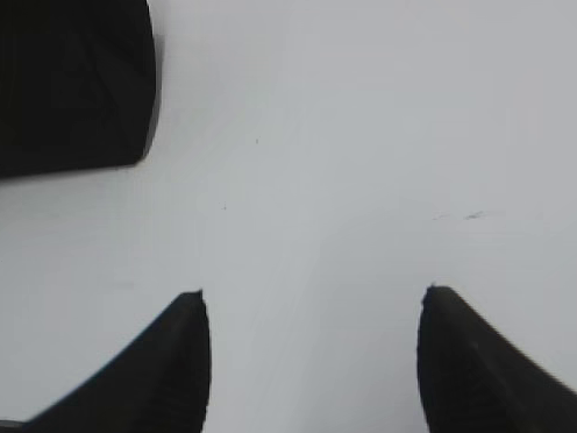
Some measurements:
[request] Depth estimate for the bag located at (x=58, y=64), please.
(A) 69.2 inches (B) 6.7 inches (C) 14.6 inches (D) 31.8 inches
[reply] (C)
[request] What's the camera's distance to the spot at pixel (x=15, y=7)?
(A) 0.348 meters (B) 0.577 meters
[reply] (A)
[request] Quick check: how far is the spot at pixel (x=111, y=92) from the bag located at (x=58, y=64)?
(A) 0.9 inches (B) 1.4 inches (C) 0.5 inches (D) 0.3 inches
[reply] (B)
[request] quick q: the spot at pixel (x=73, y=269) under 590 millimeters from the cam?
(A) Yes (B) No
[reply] (A)
